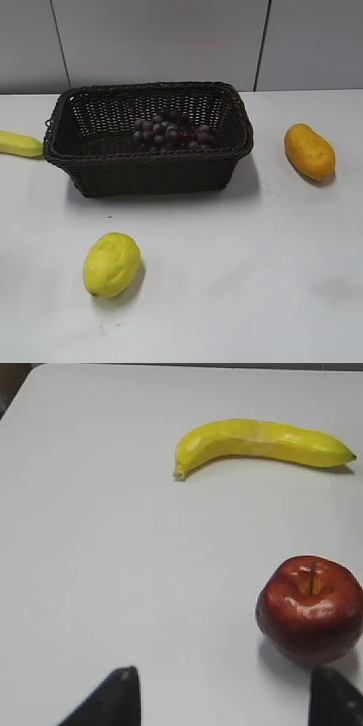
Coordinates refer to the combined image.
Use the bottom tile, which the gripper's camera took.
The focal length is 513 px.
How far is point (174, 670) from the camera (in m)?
0.379
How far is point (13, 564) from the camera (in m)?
0.448
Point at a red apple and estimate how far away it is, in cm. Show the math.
Position in the image: (311, 608)
Edge pixels: (275, 571), (352, 648)
Size in pixels = sqrt((352 - 275)^2 + (648 - 571)^2) = 109 px
True size ≈ 7.2 cm
Depth = focal length * true size / size in pixels = 513 * 7.2 / 109 = 33.9 cm
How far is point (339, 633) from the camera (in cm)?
32.9
